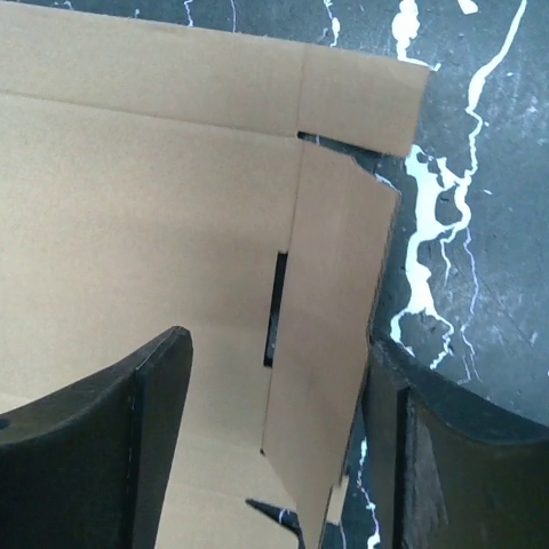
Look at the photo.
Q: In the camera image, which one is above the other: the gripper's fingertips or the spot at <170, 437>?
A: The gripper's fingertips
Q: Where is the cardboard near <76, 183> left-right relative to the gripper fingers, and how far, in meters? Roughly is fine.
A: Left by 0.08m
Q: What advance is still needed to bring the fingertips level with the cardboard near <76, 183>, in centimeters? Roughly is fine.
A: Roughly 7cm
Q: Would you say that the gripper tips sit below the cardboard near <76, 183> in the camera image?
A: Yes
